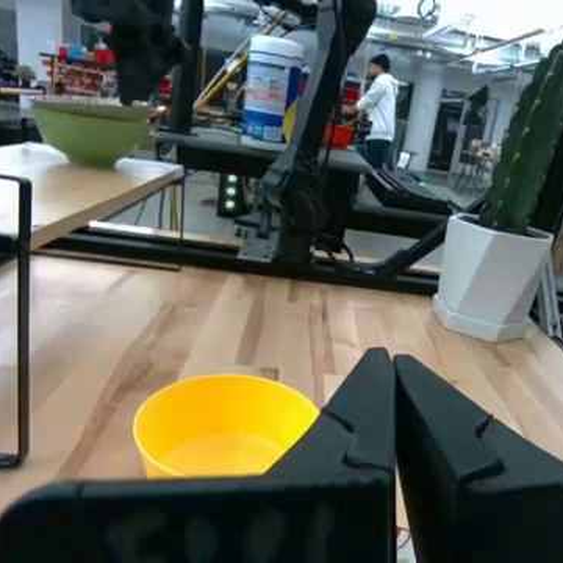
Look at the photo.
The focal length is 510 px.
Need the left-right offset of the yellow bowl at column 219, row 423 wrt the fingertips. Left: 4.6 in
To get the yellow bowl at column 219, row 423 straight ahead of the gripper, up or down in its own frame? Down
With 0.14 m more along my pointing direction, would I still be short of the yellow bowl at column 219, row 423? Yep
